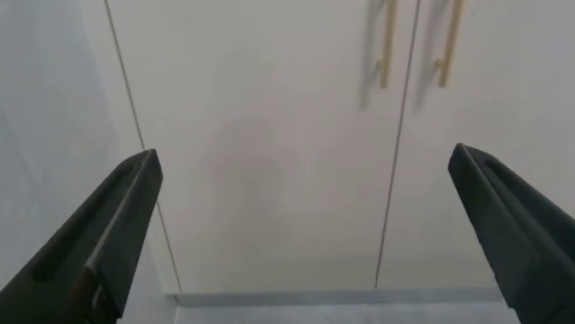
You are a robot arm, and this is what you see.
Prompt: What's the z-distance of the cabinet doors located at column 293, row 136 from the camera?
Response: 572 millimeters

Prompt: What's the depth of the point at column 288, row 47 in this frame?
Response: 504 millimeters

Prompt: what is distance of the point at column 177, row 96 to the camera
Response: 532 millimeters

Prompt: Guess how far the point at column 257, row 117 is from the lens.
Response: 553 millimeters

Prompt: Give me the depth of the point at column 59, row 127.
Response: 433 millimeters

